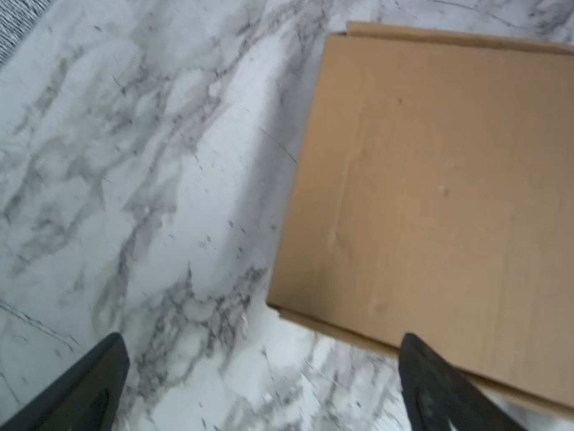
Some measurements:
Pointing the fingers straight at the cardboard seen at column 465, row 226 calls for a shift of 3.6 inches right and 0.7 inches up.
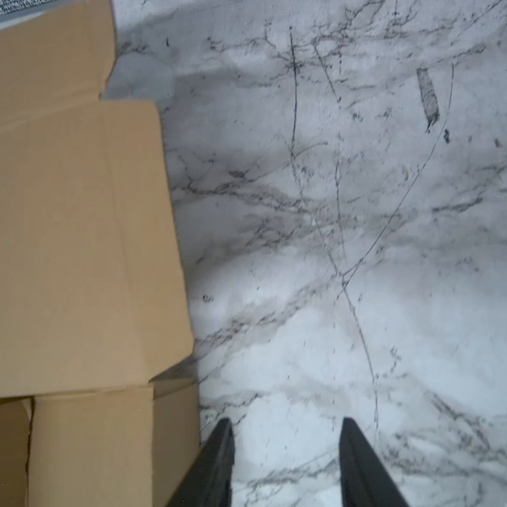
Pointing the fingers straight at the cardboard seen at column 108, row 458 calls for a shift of 5.4 inches left and 5.3 inches down.
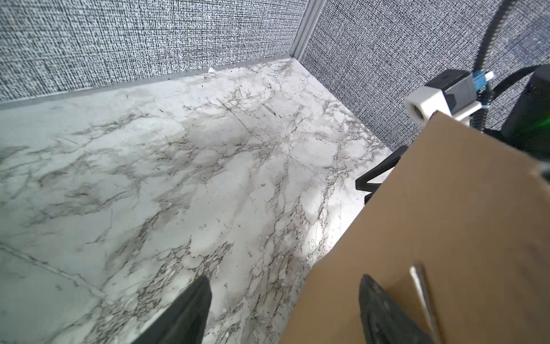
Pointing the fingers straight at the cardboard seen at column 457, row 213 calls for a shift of 3.0 inches right and 1.5 inches up.
